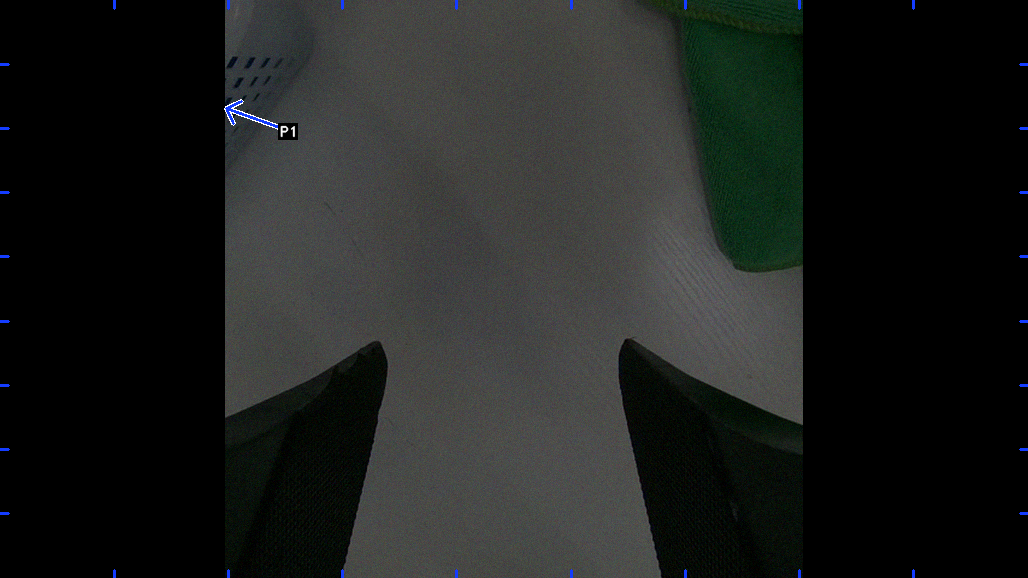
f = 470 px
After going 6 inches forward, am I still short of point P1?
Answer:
nope
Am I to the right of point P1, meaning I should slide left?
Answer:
yep
